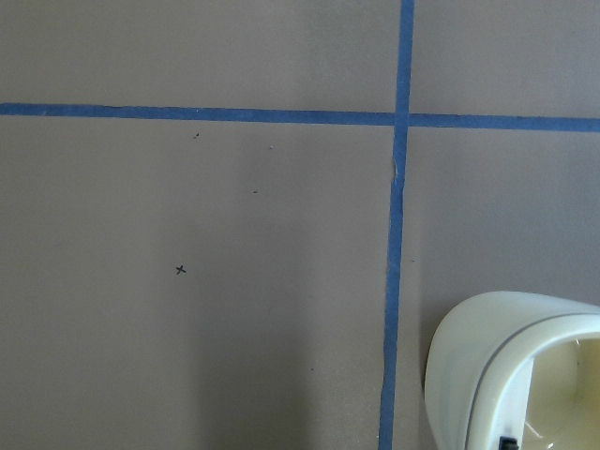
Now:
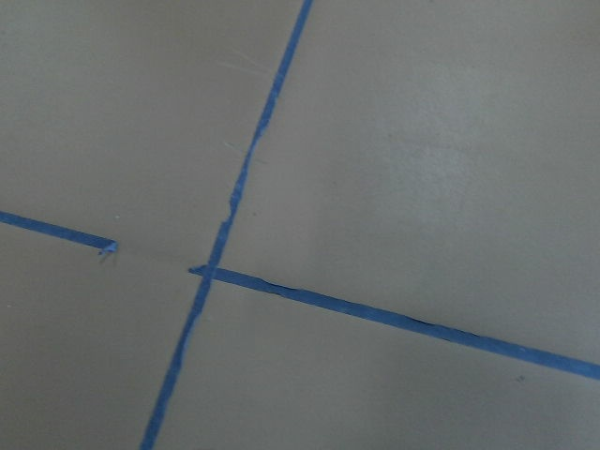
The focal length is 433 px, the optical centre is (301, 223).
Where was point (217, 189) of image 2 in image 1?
out of view
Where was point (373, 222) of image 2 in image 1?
[59, 22]
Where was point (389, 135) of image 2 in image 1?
out of view
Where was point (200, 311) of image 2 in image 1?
out of view
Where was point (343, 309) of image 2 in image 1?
[45, 112]
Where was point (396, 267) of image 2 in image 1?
[85, 62]
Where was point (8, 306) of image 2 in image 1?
out of view
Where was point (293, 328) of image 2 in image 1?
[6, 139]
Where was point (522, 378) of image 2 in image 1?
[201, 136]
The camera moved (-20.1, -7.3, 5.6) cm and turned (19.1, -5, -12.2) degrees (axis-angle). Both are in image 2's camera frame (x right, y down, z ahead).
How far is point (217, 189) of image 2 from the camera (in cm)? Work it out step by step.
In image 1: out of view, so can't triangulate
Estimated depth ~ 38.6 cm
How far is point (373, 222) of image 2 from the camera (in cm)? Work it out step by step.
In image 1: (59, 22)
Lens distortion: small
Without the rotation = (59, 22) rotated by (-19.1, 5, 12.2) degrees = (154, 147)
Parallax in x = 154 - 373 = -219 px
Pixels from centre = 154 - 301 = -147 px
Depth = (focal length * move right - pixels from centre * move ahead) / parallax = (433 * (-20.1) - (-147) * 5.6) / (-219) = (-8703.3 - (-823.2)) / (-219) = -7880.1 / (-219) = 36.0 cm
